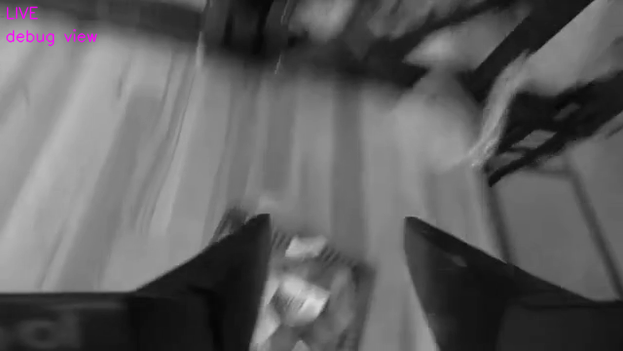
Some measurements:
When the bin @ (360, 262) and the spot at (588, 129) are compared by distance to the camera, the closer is the bin @ (360, 262).
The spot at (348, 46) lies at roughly 45 centimeters from the camera.
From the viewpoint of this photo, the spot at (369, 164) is 41 centimeters away.
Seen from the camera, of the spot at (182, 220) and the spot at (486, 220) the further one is the spot at (486, 220).
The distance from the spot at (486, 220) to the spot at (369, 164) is 18 centimeters.
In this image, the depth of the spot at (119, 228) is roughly 30 centimeters.
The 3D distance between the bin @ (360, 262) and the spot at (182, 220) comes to 18 centimeters.
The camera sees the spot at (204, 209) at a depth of 33 centimeters.
